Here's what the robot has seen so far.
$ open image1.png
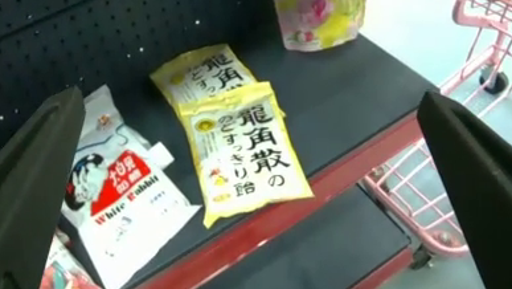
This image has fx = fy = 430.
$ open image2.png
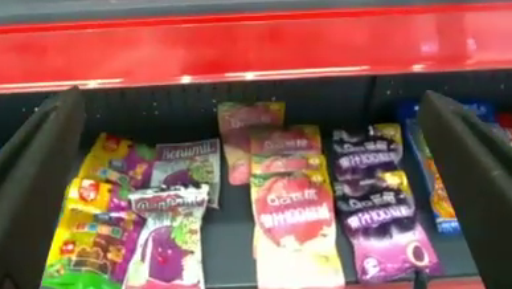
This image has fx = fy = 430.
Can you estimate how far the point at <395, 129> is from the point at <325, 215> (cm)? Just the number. 20.6
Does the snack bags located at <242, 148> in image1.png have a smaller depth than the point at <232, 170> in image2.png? yes
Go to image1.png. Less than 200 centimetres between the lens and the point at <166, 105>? yes
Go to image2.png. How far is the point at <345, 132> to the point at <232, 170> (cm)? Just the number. 19.6
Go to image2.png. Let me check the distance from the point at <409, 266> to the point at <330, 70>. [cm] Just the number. 40.0
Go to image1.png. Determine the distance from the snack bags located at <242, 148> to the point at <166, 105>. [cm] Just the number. 15.2
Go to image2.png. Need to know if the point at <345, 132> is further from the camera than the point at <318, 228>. yes
